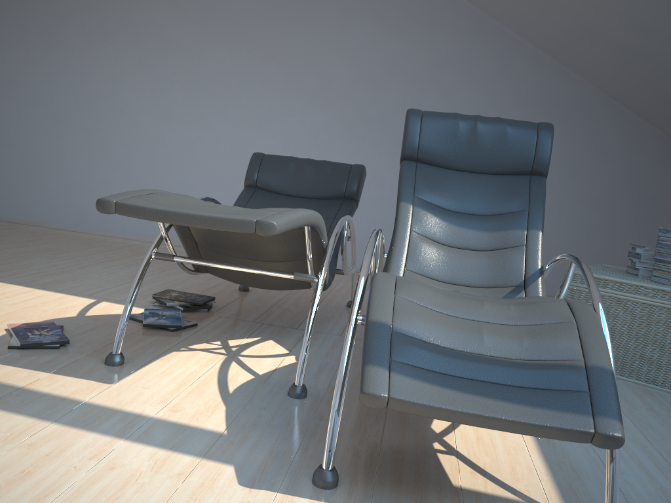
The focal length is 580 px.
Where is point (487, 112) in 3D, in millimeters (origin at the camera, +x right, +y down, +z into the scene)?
(1349, -1228, 5147)

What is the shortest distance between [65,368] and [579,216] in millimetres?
4369

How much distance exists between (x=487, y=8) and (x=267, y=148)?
229 centimetres

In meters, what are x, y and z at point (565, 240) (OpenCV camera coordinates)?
(2.04, -0.10, 5.16)

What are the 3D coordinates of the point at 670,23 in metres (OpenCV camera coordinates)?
(1.89, -1.28, 3.27)

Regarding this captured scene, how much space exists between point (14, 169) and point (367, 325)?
551 cm

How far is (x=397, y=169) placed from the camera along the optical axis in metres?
5.32

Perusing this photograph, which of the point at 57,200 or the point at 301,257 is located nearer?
the point at 301,257

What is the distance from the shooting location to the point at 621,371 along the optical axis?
3021mm

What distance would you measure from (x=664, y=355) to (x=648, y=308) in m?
0.25

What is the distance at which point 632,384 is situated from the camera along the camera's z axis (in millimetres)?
2934

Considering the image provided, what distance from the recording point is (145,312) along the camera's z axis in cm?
307

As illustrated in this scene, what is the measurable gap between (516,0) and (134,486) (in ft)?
13.9

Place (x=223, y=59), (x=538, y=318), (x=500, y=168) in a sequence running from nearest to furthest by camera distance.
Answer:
1. (x=538, y=318)
2. (x=500, y=168)
3. (x=223, y=59)

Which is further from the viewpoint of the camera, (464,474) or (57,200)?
(57,200)

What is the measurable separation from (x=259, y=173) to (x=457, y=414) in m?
2.53

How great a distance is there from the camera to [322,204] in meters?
3.50

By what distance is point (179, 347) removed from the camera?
2653mm

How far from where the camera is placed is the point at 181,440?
5.83ft

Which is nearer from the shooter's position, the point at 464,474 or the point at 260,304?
the point at 464,474

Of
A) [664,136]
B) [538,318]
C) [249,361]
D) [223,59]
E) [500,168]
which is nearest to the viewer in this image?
[538,318]

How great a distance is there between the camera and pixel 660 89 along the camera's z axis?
164 inches

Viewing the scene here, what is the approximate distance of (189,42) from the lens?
548cm
